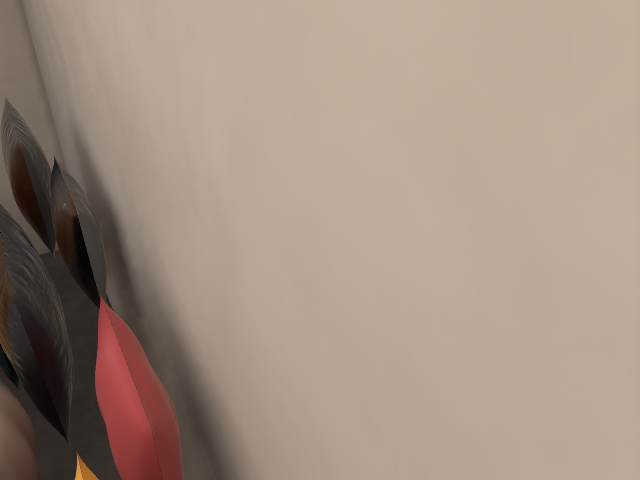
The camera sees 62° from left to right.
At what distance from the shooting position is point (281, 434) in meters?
0.631

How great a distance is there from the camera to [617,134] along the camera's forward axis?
0.179 m

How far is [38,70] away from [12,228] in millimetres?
1815

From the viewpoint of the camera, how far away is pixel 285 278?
0.483 m

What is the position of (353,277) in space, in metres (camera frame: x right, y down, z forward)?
(0.023, 0.026, 0.369)

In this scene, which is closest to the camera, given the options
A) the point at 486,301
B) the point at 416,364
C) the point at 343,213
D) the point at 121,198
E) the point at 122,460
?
the point at 486,301

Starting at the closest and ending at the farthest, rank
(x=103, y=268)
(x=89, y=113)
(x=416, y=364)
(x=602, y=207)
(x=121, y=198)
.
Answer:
(x=602, y=207) < (x=416, y=364) < (x=121, y=198) < (x=89, y=113) < (x=103, y=268)

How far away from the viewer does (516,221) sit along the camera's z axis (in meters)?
0.228

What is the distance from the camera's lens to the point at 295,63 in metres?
0.360

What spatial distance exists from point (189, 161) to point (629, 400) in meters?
0.561

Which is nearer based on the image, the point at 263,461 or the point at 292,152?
the point at 292,152

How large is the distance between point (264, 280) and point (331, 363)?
0.129 m

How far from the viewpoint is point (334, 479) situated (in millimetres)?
513

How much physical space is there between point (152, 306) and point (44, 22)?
1134 mm

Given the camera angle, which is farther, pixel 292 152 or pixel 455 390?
pixel 292 152

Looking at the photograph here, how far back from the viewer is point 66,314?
2.659m

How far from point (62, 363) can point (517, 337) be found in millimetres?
1093

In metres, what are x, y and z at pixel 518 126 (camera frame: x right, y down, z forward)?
(0.079, -0.045, 0.214)

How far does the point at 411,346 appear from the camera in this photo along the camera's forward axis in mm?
328

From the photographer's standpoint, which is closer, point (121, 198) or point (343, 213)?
point (343, 213)

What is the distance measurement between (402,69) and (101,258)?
4.526 ft

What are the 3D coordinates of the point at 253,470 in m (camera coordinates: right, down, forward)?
(-0.102, 0.354, 0.819)

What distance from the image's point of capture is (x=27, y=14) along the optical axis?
2384 millimetres
